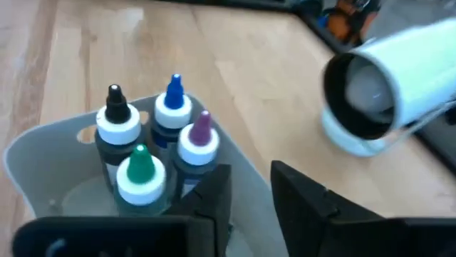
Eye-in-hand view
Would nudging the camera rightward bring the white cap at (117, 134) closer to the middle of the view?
no
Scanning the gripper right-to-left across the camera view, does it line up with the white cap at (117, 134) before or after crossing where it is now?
after
